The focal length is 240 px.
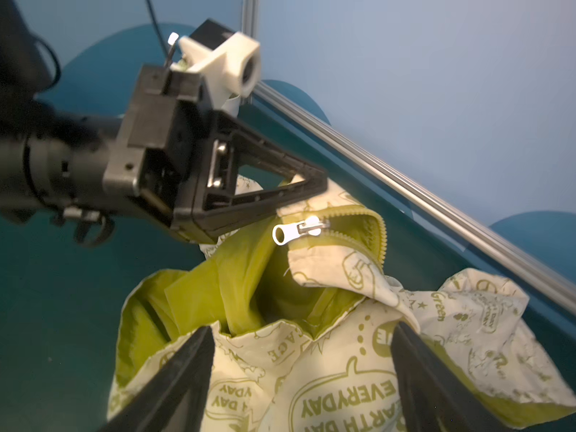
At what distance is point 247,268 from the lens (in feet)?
0.619

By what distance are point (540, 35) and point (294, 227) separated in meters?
0.479

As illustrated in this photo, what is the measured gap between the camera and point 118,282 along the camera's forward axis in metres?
0.366

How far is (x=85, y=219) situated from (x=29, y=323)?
11.61 inches

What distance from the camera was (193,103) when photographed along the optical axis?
11.7 centimetres

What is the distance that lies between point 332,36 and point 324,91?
11.8 cm

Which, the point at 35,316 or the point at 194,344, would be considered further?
the point at 35,316

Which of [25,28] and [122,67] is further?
[122,67]

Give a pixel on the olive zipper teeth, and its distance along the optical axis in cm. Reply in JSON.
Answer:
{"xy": [383, 241], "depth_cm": 16.8}

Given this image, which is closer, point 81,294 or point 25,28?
point 25,28

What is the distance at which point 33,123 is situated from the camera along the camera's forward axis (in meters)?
0.122

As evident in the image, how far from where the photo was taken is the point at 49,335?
1.020 ft

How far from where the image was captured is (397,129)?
0.526 metres

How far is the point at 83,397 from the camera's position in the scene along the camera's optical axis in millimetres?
279

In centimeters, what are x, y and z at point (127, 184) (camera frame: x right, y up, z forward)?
(-6.7, 1.3, 10.3)

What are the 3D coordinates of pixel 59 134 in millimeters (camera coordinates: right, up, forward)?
(-118, 40, 128)

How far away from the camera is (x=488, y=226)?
1.544ft

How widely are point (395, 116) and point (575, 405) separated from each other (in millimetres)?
518
